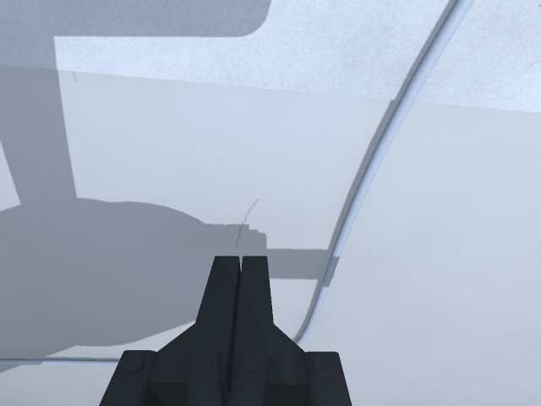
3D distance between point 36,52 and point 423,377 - 23 cm.
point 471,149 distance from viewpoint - 9 cm.
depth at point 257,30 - 7 cm.
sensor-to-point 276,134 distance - 9 cm.
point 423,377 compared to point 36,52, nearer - Point 36,52.
